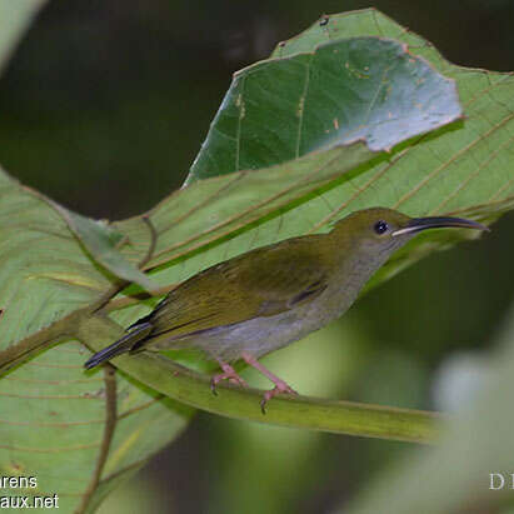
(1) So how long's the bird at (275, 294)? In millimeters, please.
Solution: Roughly 188 millimeters
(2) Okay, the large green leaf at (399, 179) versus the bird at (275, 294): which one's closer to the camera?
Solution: The large green leaf
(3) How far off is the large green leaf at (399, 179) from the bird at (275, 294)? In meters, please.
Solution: Roughly 0.148 meters
